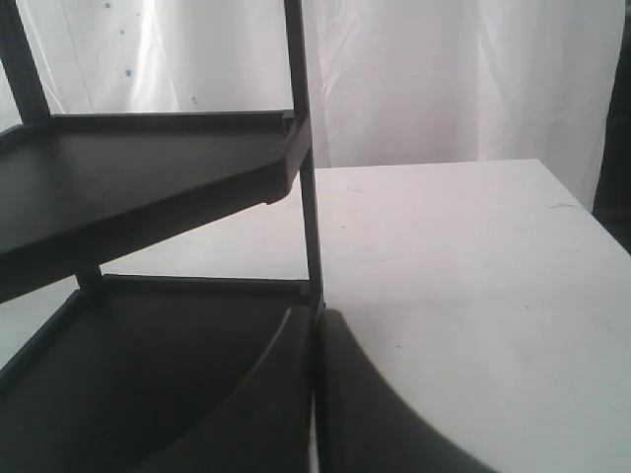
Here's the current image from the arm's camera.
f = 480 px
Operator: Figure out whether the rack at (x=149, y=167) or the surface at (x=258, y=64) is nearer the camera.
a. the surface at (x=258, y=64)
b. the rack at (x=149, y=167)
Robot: b
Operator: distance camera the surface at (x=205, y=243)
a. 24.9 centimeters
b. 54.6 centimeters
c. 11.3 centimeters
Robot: b
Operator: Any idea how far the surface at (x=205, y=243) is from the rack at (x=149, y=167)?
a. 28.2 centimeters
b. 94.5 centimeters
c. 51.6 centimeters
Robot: a
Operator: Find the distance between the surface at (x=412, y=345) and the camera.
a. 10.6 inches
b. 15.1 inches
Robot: b
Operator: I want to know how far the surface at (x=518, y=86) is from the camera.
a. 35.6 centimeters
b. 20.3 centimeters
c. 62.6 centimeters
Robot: c
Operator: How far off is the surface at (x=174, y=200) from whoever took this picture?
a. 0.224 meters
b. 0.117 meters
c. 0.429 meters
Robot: a
